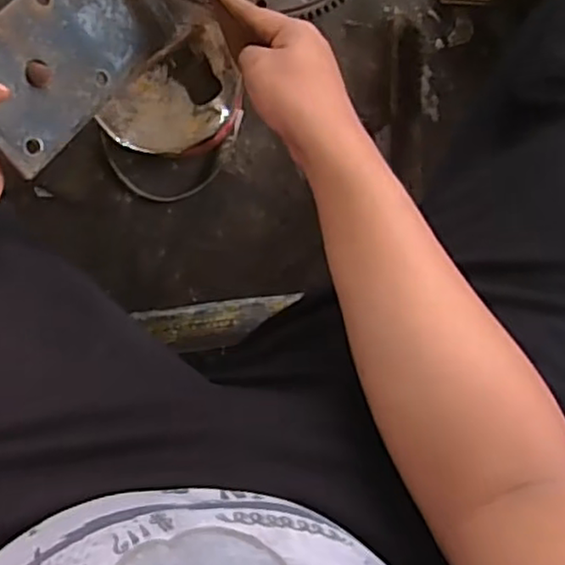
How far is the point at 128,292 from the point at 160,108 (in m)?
0.253

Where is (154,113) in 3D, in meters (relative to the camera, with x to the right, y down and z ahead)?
(-0.124, -0.163, 0.614)

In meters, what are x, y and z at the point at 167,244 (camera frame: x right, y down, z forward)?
(-0.139, -0.046, 0.775)

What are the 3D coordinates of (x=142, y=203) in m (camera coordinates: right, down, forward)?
(-0.168, -0.094, 0.762)

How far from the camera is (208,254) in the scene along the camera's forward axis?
787 mm

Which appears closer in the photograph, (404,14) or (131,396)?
(131,396)

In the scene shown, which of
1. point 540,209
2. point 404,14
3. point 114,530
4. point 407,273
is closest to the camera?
point 114,530

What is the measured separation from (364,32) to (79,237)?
40.4 centimetres

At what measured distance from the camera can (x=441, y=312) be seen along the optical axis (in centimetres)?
43.1

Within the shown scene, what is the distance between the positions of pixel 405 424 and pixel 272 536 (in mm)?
114

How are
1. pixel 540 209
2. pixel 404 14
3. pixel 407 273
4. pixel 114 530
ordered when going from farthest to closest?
1. pixel 404 14
2. pixel 540 209
3. pixel 407 273
4. pixel 114 530

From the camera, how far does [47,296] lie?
0.484m

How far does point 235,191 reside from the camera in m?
0.772

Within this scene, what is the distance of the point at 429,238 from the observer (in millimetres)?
451

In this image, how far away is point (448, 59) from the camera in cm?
75.6

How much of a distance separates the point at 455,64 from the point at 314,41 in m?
0.350

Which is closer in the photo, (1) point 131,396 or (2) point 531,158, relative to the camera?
(1) point 131,396

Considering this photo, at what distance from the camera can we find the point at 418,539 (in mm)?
439

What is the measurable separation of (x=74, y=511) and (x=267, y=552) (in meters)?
0.120

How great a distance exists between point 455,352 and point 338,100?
0.181 metres

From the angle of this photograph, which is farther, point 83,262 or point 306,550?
point 83,262

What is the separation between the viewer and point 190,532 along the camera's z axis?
36.5 cm

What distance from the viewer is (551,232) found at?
564mm
